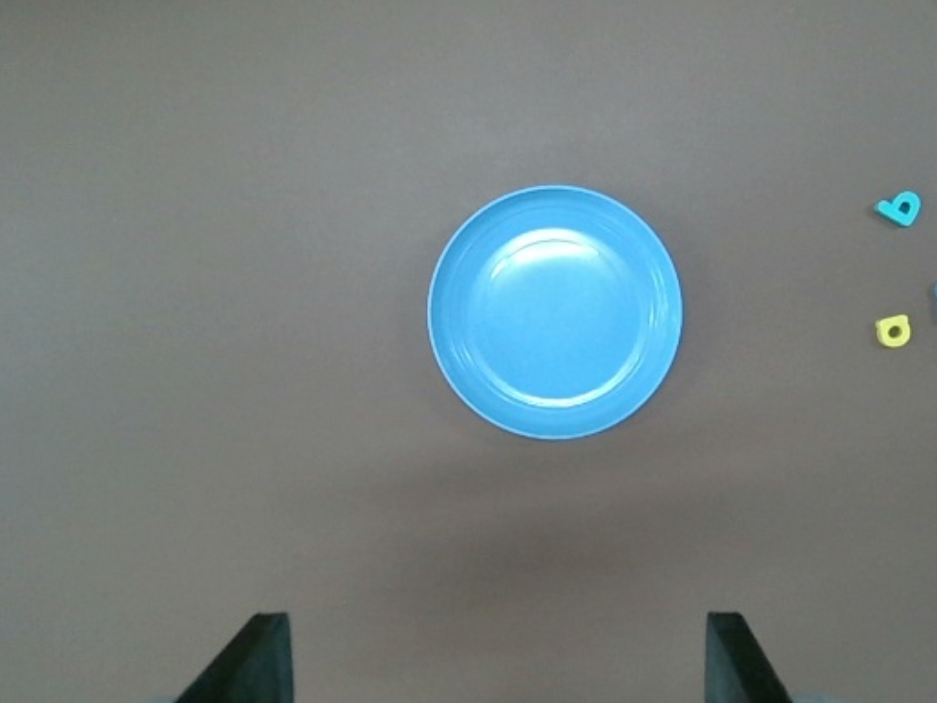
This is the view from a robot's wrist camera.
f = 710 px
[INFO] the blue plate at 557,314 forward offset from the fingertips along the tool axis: 40.9 cm.
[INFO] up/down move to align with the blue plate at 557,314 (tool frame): 6.4 cm up.
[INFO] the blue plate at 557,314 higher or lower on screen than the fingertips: Higher.
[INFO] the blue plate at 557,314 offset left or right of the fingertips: 2.0 cm to the right.
